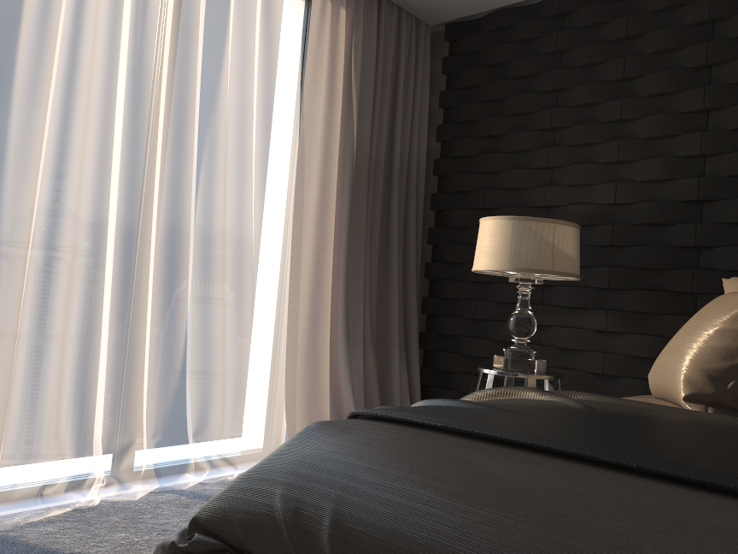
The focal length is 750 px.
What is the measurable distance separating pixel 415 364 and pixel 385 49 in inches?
69.1

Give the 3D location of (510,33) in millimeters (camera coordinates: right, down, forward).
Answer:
(768, -1319, 4004)

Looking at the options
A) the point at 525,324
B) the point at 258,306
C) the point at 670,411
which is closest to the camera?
the point at 670,411

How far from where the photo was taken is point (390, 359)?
4.03m

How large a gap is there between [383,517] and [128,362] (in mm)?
1936

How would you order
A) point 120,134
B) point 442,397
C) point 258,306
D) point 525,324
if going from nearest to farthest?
point 120,134 < point 525,324 < point 258,306 < point 442,397

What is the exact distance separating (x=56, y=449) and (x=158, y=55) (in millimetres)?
1524

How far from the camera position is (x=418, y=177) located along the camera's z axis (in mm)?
4354

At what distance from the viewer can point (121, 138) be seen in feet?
9.88

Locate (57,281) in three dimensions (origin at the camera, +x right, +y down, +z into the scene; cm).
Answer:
(-110, 2, 277)

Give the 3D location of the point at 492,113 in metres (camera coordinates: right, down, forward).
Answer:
(0.68, -0.90, 4.07)

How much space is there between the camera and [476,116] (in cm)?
412

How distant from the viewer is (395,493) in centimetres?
134

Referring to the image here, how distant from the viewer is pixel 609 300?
344 cm

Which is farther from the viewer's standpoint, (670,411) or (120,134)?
(120,134)

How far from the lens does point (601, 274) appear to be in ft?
11.3

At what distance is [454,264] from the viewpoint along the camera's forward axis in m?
4.17

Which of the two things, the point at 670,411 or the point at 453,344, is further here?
the point at 453,344

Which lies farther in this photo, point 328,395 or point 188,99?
point 328,395

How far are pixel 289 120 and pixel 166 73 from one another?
0.74 metres

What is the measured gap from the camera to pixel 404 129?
168 inches

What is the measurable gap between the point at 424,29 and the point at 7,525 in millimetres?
3238

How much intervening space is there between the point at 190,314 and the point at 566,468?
220 centimetres
